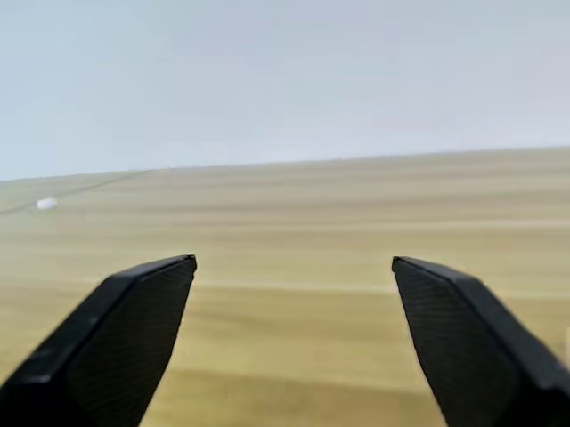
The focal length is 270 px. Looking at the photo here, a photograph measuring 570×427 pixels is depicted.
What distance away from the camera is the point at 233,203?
0.383 m

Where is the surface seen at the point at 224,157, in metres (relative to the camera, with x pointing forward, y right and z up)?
(0.543, -0.130, 0.147)

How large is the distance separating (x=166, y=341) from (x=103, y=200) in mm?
479

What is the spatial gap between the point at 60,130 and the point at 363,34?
2.064ft

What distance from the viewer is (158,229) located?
32.7 centimetres

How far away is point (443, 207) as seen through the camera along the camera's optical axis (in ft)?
0.997

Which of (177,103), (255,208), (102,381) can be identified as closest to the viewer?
(102,381)

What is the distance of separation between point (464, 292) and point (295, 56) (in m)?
0.480

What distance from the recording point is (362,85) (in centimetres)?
44.3

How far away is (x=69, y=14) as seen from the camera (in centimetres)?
47.2

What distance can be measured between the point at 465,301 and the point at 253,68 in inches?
19.68

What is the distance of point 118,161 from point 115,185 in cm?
8.3

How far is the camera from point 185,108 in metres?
0.506

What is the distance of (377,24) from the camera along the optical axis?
0.405 meters

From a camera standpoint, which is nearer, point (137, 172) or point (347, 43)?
point (347, 43)

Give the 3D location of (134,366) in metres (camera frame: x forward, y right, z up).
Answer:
(0.064, -0.037, -0.032)

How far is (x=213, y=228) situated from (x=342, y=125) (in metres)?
0.306

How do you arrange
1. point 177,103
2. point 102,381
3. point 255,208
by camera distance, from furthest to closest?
point 177,103, point 255,208, point 102,381

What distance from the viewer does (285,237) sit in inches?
10.79

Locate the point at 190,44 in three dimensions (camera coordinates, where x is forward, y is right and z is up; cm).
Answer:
(45.4, -16.7, 31.3)

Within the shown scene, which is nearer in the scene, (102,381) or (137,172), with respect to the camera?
(102,381)

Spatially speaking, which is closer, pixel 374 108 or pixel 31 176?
pixel 374 108

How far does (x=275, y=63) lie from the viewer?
0.448 metres
